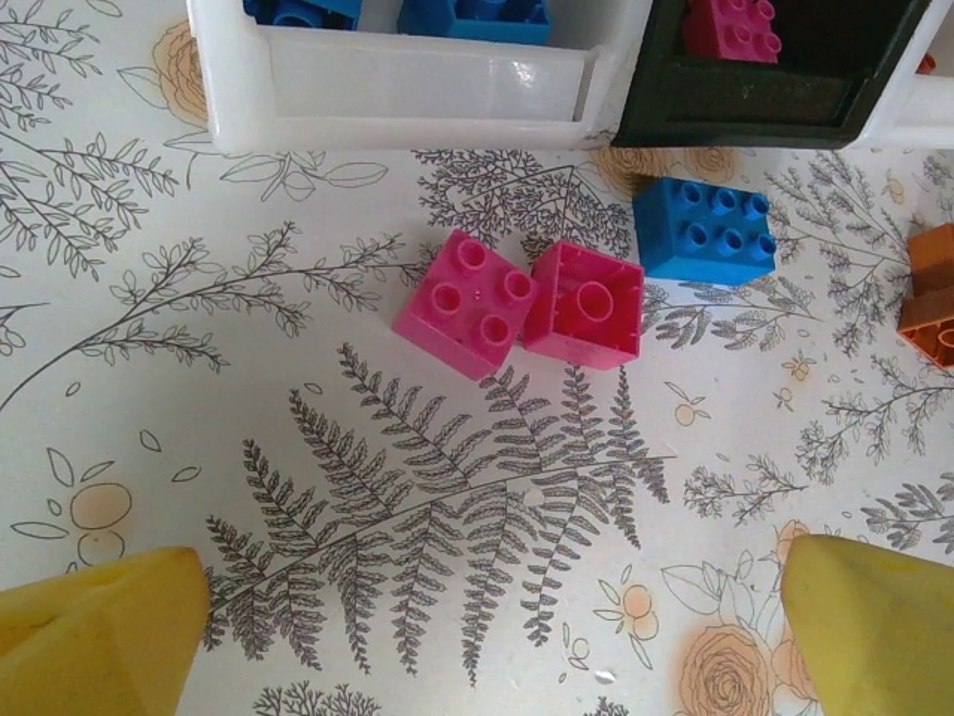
Q: Suppose the blue brick at (704, 228) and the orange brick at (932, 296) swapped spots. In the image, which side of the blue brick at (704, 228) would the orange brick at (932, 296) then be on: right or left?
A: Left.
Q: Suppose the camera faces due south. Is the blue brick at (704, 228) on the east or west side of the orange brick at (932, 296)?
A: East.
